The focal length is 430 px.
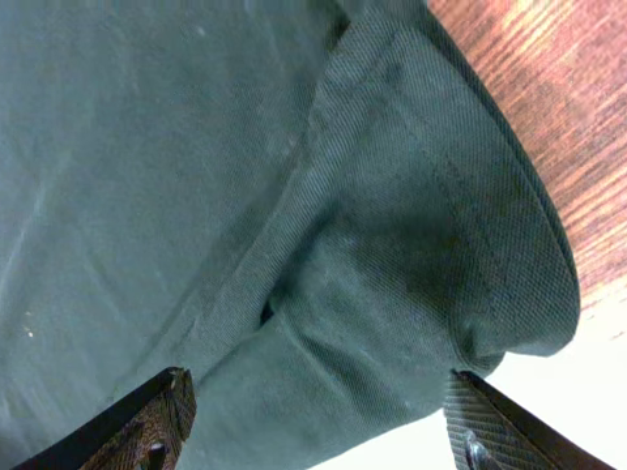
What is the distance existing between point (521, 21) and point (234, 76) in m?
0.10

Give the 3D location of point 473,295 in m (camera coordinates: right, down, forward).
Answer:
(0.043, 0.016, 0.113)

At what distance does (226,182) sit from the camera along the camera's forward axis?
0.17 meters

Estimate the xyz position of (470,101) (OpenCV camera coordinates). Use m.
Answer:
(0.040, -0.034, 0.106)

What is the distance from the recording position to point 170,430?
0.09 metres

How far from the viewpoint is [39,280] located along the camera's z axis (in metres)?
0.25

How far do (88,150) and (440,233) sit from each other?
0.559ft

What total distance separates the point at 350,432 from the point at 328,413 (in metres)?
0.01

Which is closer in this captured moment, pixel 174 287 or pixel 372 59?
pixel 372 59

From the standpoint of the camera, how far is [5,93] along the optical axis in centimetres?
21.9

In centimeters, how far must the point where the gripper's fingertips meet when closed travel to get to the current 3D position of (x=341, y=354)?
5.5

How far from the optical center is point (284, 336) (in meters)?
0.16

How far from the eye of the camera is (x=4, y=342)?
0.952ft

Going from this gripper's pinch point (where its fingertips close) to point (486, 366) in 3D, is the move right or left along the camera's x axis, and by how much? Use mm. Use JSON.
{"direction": "right", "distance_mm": 48}

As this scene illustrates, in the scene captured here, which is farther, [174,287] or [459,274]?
[174,287]

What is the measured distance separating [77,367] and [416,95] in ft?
0.82

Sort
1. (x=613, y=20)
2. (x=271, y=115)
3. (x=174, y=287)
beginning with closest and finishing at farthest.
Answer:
1. (x=613, y=20)
2. (x=271, y=115)
3. (x=174, y=287)

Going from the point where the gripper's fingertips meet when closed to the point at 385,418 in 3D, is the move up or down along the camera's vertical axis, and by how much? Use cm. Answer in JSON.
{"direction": "down", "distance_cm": 3.1}

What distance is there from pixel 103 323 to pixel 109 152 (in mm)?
96

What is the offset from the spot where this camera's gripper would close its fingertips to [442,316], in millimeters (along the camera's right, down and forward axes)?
(35, -12, 22)

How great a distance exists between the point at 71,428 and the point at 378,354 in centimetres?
24.5

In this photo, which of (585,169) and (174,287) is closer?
(585,169)

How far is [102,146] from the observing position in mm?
197

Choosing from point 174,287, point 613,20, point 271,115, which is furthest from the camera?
point 174,287

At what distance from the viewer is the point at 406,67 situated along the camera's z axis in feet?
0.36

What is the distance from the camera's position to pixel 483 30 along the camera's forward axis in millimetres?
116

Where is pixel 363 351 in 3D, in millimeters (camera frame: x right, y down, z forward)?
(17, 39, 143)
